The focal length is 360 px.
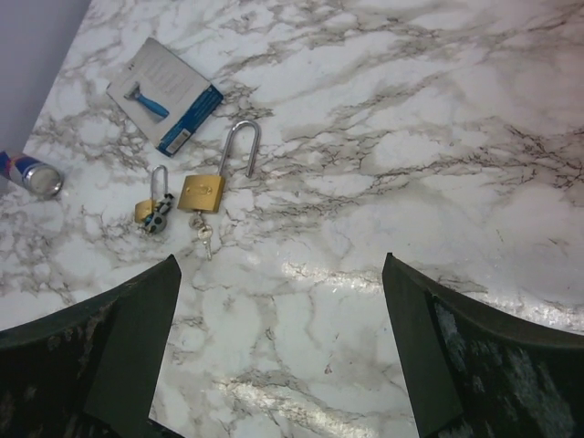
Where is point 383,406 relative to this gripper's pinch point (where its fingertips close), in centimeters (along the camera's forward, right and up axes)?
(15.0, 8.1, -13.6)

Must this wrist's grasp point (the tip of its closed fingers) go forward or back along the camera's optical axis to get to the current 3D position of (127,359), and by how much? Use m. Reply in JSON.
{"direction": "back", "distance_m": 0.045}

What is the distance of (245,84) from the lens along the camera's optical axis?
0.488m

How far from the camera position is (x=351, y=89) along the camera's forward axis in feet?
1.353

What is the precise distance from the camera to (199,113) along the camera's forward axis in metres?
0.483

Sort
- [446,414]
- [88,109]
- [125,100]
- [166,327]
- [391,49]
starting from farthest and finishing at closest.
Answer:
1. [88,109]
2. [125,100]
3. [391,49]
4. [166,327]
5. [446,414]

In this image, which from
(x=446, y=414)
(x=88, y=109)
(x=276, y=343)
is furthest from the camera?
(x=88, y=109)

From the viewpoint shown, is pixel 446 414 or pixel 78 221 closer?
pixel 446 414

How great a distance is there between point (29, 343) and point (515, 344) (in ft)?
0.293

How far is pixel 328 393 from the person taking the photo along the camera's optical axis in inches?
12.60

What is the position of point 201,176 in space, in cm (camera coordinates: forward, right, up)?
(44.8, -11.7, 5.6)

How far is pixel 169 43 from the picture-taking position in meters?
0.594

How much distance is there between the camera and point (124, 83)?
0.553m

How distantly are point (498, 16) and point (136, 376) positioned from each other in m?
0.448

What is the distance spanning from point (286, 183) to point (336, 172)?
0.196 ft

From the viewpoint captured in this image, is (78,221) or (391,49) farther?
(78,221)

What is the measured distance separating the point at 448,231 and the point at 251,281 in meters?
0.205

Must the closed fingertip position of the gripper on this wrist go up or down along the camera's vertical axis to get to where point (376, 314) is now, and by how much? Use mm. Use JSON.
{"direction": "down", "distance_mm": 65}

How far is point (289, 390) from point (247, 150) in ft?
0.911

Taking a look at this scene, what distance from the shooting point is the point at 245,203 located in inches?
16.68

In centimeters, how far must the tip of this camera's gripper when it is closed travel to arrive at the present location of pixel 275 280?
23.3

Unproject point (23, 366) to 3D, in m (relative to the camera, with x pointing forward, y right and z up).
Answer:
(0.065, -0.049, -0.026)

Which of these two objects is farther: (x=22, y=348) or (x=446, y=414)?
(x=446, y=414)

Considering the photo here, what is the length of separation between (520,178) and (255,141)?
0.287 m

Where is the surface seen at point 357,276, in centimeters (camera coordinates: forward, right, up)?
(34.3, 6.0, -5.3)

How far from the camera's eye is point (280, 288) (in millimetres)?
372

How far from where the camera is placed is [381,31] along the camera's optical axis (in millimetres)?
422
